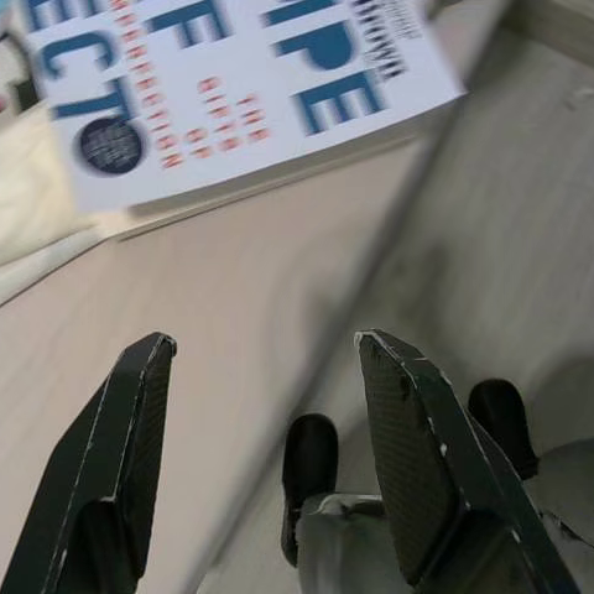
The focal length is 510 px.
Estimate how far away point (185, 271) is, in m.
0.313
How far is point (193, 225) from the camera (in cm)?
31.4
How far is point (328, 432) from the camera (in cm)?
68.3
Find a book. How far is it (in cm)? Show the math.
Pixel: (239, 92)
Opposite edges: (48, 105), (442, 105)
Span in the image = 442 - 48 = 394 px
Real span ≈ 20.6 cm
Distance from the camera = focal length × real span / span in the image = 510 × 20.6 / 394 = 26.7 cm
